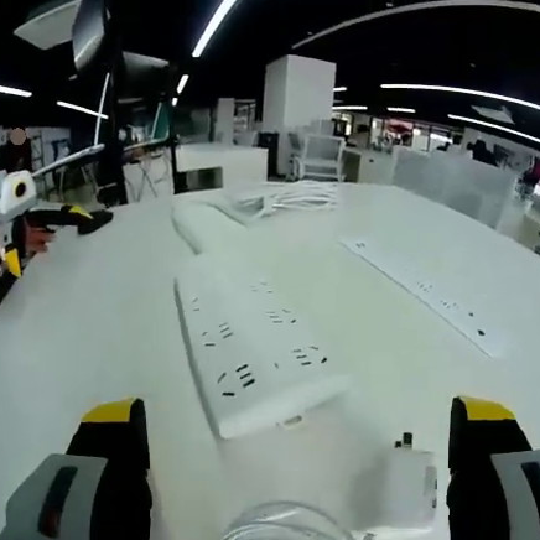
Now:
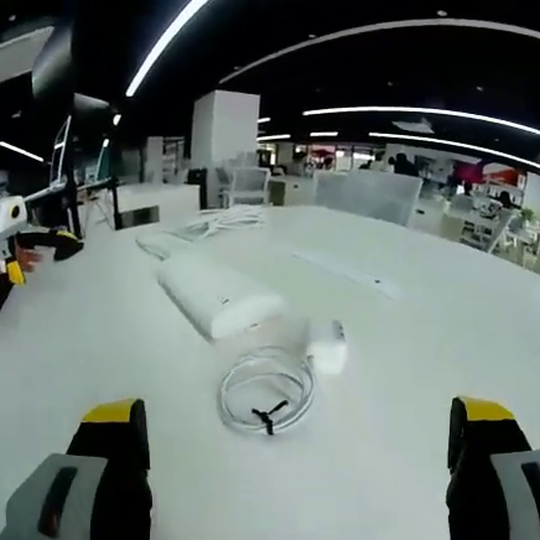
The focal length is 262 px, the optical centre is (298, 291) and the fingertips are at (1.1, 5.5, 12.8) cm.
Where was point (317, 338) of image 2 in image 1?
[390, 515]
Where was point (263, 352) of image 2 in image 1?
[290, 514]
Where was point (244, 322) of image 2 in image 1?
[278, 416]
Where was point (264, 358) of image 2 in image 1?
[288, 529]
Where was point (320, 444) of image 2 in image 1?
out of view
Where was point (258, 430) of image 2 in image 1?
out of view
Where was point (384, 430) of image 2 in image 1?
out of view
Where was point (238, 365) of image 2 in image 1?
[249, 526]
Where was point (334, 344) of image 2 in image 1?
[414, 533]
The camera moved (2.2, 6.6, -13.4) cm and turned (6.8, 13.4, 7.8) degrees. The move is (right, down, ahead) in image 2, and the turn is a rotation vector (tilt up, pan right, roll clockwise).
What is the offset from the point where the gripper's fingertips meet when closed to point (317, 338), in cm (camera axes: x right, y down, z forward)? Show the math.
In image 1: (390, 515)
Lens distortion: too large to triangulate
Estimated depth ≈ 21.1 cm
Right of the camera = (x - centre x) * depth / focal length = (317 - 298) * 21.1 / 262 = 1.5 cm
Down from the camera = (y - centre y) * depth / focal length = (338 - 291) * 21.1 / 262 = 3.8 cm
Offset = (right, down, depth) - fingertips = (1.5, 3.8, 21.1) - (1.1, 5.5, 12.8) = (0.4, -1.7, 8.3) cm
Between the fingers? no
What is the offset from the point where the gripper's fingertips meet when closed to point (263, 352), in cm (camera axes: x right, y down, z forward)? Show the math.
In image 1: (290, 514)
Lens distortion: too large to triangulate
Estimated depth ≈ 21.7 cm
Right of the camera ≈ -3.0 cm
Down from the camera ≈ 5.2 cm
Offset = (right, down, depth) - fingertips = (-3.0, 5.2, 21.7) - (1.1, 5.5, 12.8) = (-4.1, -0.3, 8.9) cm
Between the fingers? no
